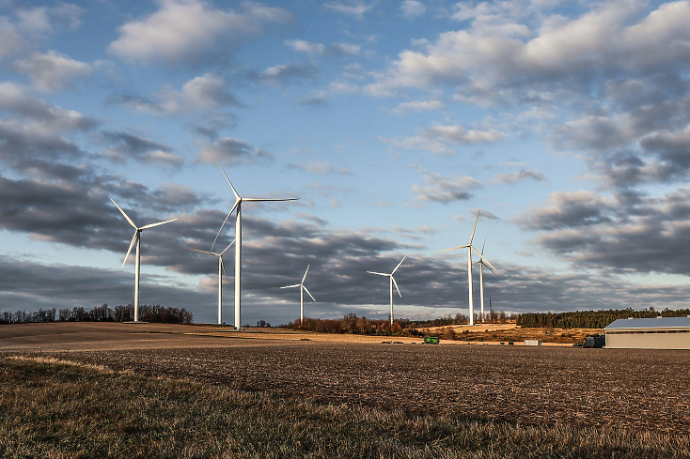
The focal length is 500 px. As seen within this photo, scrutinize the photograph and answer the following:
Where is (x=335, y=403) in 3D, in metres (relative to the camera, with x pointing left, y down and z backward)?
(0.40, 6.81, -19.40)

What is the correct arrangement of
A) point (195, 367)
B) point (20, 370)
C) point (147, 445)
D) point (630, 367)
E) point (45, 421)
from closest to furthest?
point (147, 445) → point (45, 421) → point (20, 370) → point (195, 367) → point (630, 367)

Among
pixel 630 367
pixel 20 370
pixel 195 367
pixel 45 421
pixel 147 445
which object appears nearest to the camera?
pixel 147 445

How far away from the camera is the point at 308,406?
17160 millimetres

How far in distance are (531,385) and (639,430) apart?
45.9ft

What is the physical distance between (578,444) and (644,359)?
59.9 metres

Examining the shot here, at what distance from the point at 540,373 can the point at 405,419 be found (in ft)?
90.7

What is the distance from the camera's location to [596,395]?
25.2 m

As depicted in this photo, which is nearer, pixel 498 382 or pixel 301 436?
pixel 301 436

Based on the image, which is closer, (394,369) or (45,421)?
(45,421)

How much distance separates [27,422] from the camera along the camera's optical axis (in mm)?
13558

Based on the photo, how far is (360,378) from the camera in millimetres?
30417

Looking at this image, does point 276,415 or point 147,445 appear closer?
point 147,445

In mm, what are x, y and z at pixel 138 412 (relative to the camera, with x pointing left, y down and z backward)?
(6471, 5763, -15269)

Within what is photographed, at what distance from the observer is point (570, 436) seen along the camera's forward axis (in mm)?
13426

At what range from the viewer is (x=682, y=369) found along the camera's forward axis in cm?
4583

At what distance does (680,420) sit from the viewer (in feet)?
60.3

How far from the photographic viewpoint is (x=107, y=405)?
16.5 meters

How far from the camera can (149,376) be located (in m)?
27.0

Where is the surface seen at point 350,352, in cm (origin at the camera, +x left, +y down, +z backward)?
(-62, 1661, -6688)

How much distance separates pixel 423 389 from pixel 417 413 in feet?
27.4

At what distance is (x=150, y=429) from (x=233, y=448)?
335 cm

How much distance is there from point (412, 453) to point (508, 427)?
5239mm
